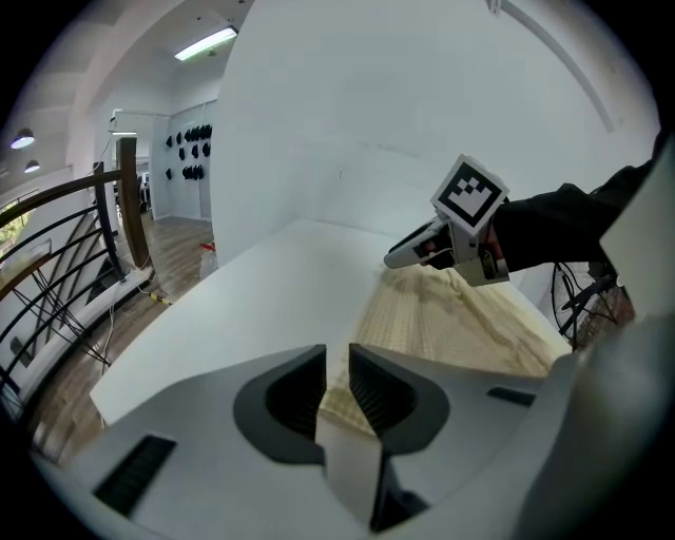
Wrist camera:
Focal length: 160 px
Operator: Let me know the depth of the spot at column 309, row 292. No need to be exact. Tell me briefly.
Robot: I'd say 0.23 m.
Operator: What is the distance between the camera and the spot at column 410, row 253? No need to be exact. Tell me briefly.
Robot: I'd estimate 0.23 m.
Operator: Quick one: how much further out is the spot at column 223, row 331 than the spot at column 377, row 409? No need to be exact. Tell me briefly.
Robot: By about 0.07 m.
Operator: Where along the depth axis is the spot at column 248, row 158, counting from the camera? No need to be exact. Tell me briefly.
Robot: I'd say 0.46 m.
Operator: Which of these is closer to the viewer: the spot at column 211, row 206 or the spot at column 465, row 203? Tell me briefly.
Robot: It looks like the spot at column 465, row 203 is nearer.
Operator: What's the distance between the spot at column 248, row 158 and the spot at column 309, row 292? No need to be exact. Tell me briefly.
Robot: I'd say 0.57 m.
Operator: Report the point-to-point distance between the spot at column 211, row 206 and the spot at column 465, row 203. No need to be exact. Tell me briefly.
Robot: Best guess: 0.84 m.
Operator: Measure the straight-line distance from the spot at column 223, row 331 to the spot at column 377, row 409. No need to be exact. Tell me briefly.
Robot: Somewhere around 0.16 m.
